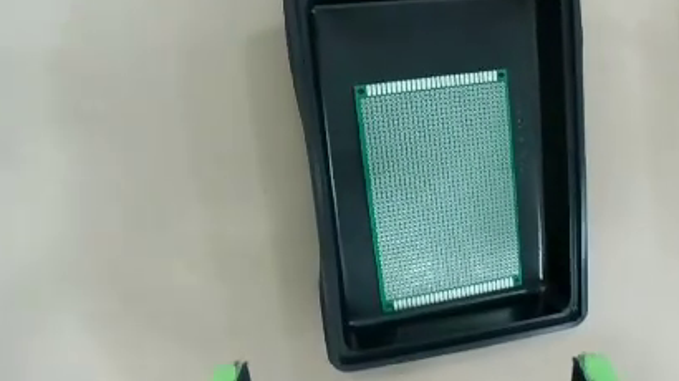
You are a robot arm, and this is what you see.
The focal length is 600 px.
**How much jaw opening does the BCB require, in metres? Reply in plain English.**
For the BCB, the width is 0.078 m.

